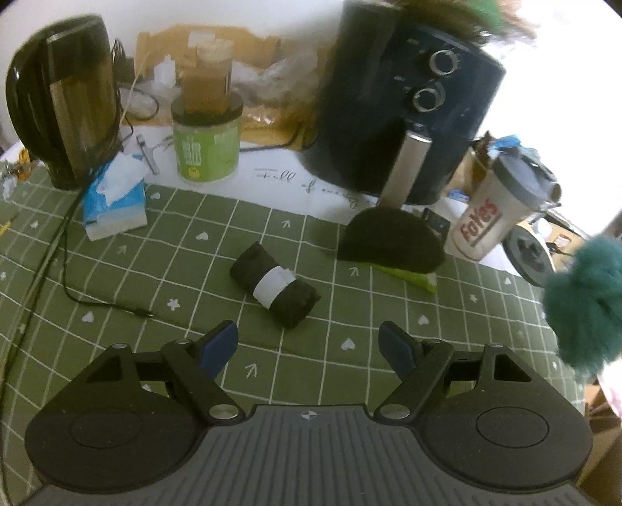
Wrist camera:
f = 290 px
### When the green jar is dragged toward the photo's centre, which side of it trails, left or right?
left

### Would a coin placed midway between the shaker bottle at column 517, row 187 and the green jar be on the right of the green jar in the photo?
yes

### Would the claim 'the shaker bottle at column 517, row 187 sits to the left of the black wedge sponge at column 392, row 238 from the camera's view' be a mistake?
yes

